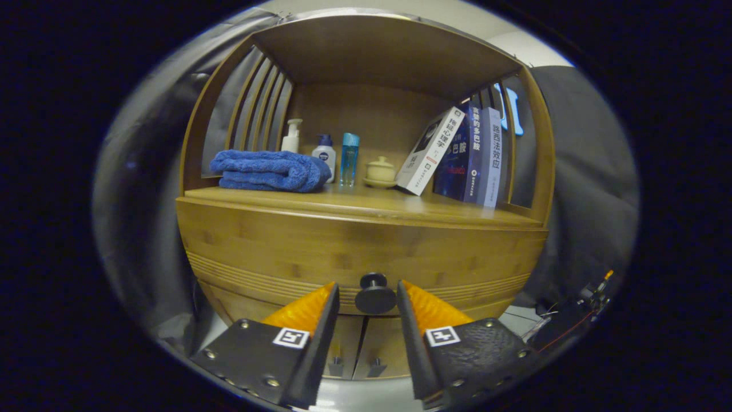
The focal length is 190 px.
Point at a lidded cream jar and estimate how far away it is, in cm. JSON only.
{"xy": [380, 171], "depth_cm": 41.2}
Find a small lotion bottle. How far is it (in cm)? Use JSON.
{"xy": [325, 154], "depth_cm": 43.2}
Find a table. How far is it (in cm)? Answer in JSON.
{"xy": [372, 206], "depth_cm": 18.2}
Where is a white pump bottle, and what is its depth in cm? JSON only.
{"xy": [293, 136], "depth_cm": 41.2}
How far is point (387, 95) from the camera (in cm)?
46.5
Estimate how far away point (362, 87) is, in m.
0.451
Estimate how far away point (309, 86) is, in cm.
43.4
